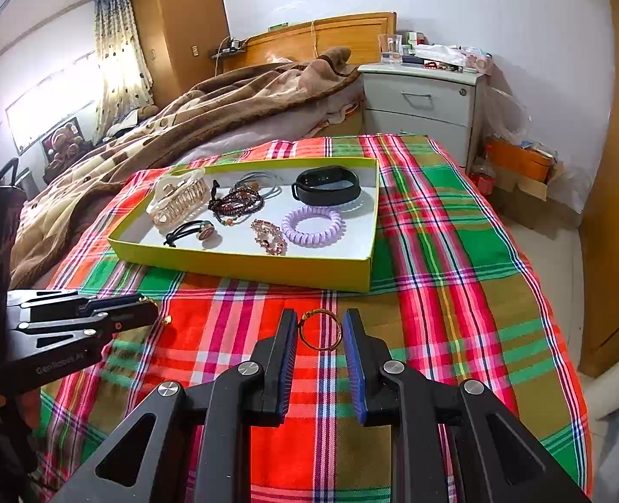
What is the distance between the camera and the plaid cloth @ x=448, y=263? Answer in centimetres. About 19 centimetres
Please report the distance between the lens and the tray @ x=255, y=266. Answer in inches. About 7 inches
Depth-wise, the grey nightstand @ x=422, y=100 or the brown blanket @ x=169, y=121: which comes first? The grey nightstand
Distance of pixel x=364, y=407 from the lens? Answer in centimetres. About 7 centimetres
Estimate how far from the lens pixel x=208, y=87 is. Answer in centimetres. About 121 centimetres
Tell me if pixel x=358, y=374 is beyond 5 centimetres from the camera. Yes
